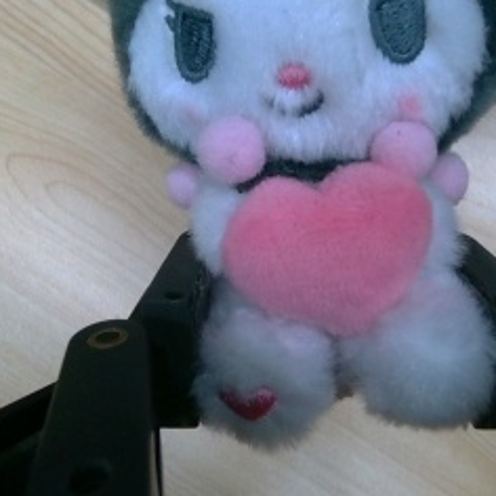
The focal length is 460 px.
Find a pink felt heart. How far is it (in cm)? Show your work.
Pixel: (324, 242)
Opposite edges: (239, 208), (417, 271)
Apparent span = √((417 - 239)² + (271 - 208)²) = 189 px
Real span ≈ 2.5 cm
Depth = focal length · real span / apparent span = 460 · 2.5 / 189 = 6.1 cm
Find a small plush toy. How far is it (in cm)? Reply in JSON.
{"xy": [310, 91], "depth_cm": 5.8}
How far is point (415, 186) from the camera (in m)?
0.061
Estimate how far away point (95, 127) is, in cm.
20.1
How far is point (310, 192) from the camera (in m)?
0.061
